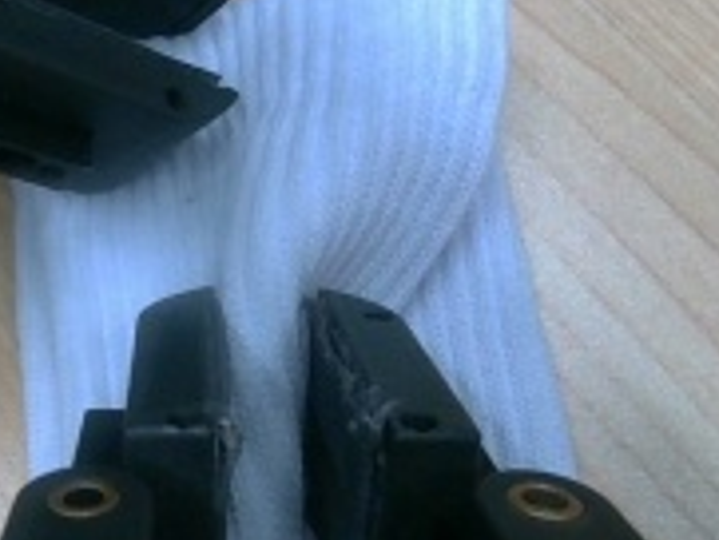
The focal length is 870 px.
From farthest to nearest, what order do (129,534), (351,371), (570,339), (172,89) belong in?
1. (570,339)
2. (172,89)
3. (351,371)
4. (129,534)

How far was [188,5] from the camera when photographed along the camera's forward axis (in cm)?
10.6

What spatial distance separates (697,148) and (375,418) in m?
0.09

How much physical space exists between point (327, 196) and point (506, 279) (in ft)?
0.11

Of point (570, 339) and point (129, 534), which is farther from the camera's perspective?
point (570, 339)

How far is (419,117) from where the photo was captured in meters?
0.11

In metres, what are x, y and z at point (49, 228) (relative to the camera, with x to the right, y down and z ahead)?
(-0.043, -0.006, 0.116)

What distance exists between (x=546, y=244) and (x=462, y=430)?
64 millimetres

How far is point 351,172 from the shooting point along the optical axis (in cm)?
10.3

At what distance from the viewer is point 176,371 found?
0.259 feet

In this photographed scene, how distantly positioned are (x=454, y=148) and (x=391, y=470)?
0.05 meters

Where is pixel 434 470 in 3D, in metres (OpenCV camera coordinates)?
(0.006, 0.016, 0.072)

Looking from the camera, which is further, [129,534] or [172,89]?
[172,89]

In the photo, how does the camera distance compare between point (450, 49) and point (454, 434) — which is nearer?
point (454, 434)

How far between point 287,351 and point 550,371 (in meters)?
0.04

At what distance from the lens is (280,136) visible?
0.342ft

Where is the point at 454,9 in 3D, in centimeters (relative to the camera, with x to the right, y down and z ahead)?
(1.1, -3.1, 11.2)

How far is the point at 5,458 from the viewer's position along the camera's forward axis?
0.11 meters

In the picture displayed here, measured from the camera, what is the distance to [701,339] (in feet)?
0.42

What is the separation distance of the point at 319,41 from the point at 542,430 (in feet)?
0.19

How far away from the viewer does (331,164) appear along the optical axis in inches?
4.06

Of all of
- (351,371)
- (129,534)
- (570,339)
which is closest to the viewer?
(129,534)

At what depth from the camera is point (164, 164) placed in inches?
4.33
